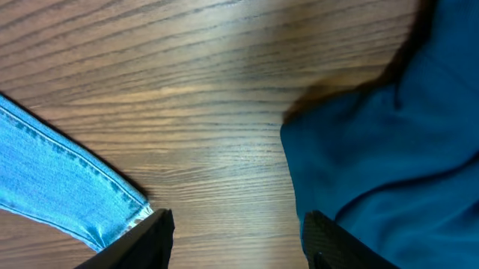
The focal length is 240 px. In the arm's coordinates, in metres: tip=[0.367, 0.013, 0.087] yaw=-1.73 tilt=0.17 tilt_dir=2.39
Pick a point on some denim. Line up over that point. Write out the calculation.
Denim: pixel (62, 190)
Going straight down, the gripper lands at: (250, 111)
Offset right in the image ≈ -0.192 m
Offset up in the image ≈ -0.104 m
Image right, in the arm's axes = (cos(yaw), sin(yaw)) = (cos(-1.73), sin(-1.73)) = (-0.159, -0.987)
Image up, in the arm's axes = (-sin(yaw), cos(yaw)) = (0.987, -0.159)
Move = offset right × image right + offset up × image up = -0.192 × (-0.159, -0.987) + (-0.104) × (0.987, -0.159) = (-0.072, 0.206) m
Target = tip + move = (0.367, 0.013) + (-0.072, 0.206) = (0.295, 0.219) m
Length of the move = √((-0.072)² + 0.206²) = 0.218 m
Lined up before moving (within 0.02 m)? 0.218 ≥ 0.02, so no
